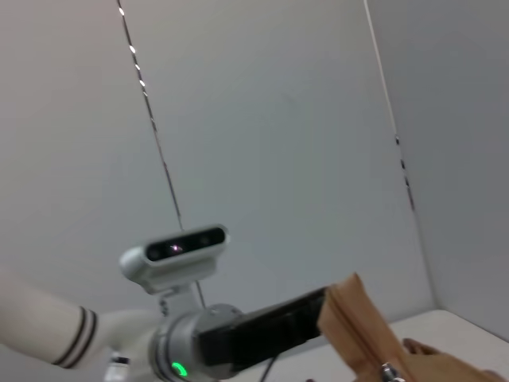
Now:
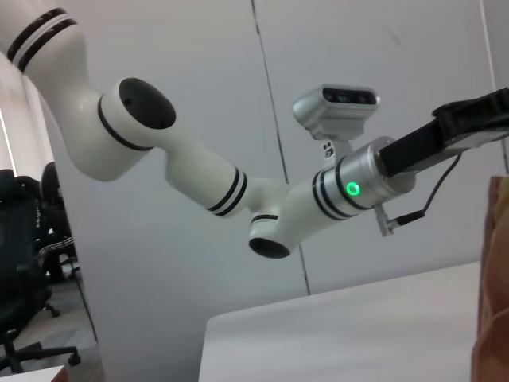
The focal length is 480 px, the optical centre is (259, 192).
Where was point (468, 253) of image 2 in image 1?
[385, 315]
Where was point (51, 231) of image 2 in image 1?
out of view
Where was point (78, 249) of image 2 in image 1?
out of view
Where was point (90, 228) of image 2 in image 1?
out of view
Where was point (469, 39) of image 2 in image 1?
[365, 98]
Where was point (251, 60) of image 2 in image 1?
[139, 135]
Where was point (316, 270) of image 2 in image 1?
hidden
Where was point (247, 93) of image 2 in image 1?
[138, 170]
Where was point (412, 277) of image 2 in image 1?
[329, 349]
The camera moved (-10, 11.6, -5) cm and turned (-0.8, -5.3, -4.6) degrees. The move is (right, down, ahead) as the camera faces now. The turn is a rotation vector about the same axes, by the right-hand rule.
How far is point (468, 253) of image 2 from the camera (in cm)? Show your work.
Same point in image 1: (385, 315)
Lens distortion: small
Corrected for the turn = (385, 315) rotated by (0.8, 5.3, 4.6) degrees = (423, 323)
Shift in y = 323 - 253 = 70 px
Pixels from centre = 323 - 192 = 131 px
Depth = (focal length * move down - pixels from centre * move ahead) / shift = (480 * 11.6 - 131 * (-5)) / 70 = (5568 - (-655)) / 70 = 6223 / 70 = 88.9 cm
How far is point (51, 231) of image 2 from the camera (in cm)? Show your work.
Same point in image 1: out of view, so can't triangulate
Estimated depth: about 380.3 cm
